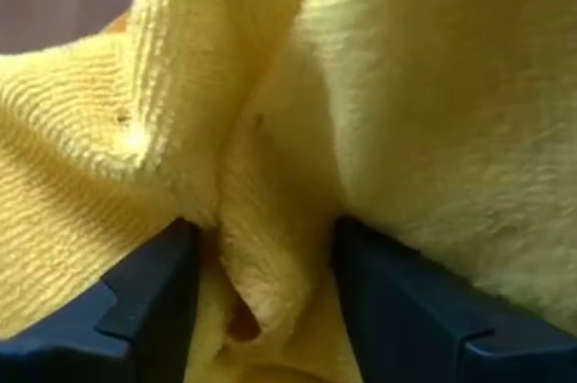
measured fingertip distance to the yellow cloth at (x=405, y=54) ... 51 millimetres
